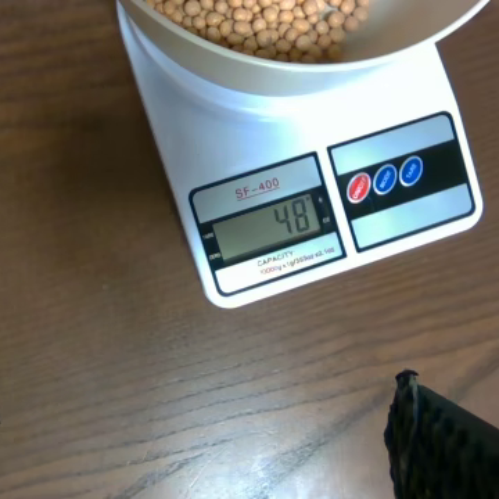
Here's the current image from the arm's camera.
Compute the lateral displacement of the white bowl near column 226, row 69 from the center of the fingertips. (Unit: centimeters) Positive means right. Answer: 1.2
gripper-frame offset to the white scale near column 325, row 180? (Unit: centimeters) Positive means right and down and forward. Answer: (6.5, -0.5, 14.6)
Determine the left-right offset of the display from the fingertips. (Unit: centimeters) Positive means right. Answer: 4.4
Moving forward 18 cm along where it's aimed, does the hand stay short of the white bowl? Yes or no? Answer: no
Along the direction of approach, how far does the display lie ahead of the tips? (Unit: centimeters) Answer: 13.6
